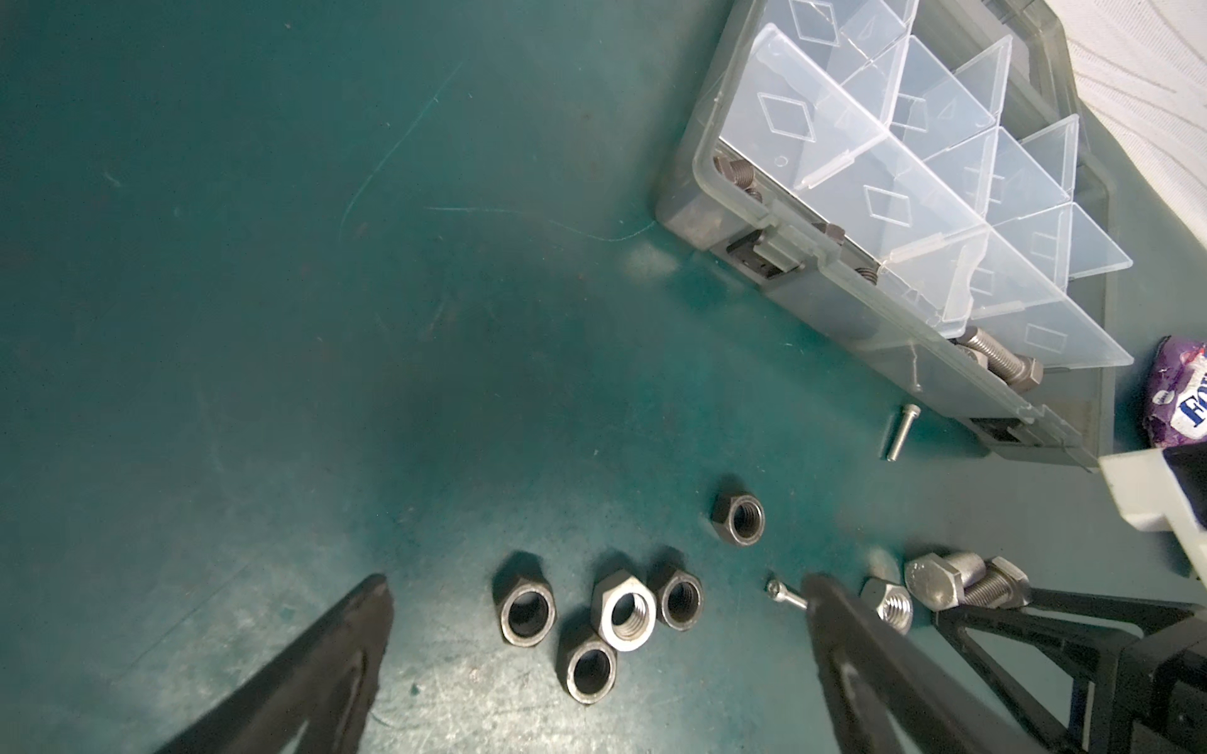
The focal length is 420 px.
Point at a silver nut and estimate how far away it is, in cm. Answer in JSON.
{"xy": [622, 624], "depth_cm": 17.1}
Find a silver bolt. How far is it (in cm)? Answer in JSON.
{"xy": [911, 409], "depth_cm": 25.3}
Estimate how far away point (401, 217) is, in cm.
16.4
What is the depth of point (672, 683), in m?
0.182
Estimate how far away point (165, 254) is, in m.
0.136
